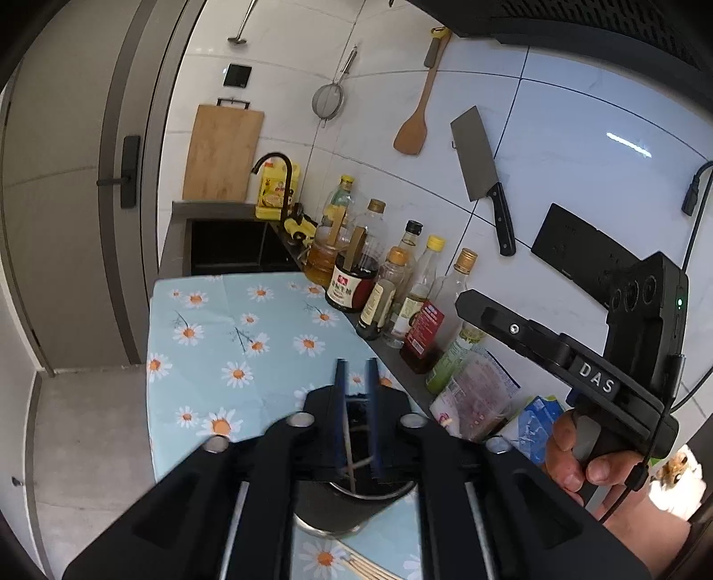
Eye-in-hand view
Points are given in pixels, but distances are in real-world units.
[INFO] straight-line distance point (271, 319) to point (389, 211): 37.8 cm
[INFO] point (158, 279) depth (from camera): 52.1 cm
[INFO] measured depth of point (240, 453): 6.7 cm
[INFO] farther-by point (271, 319) vs point (526, 229): 16.4 cm
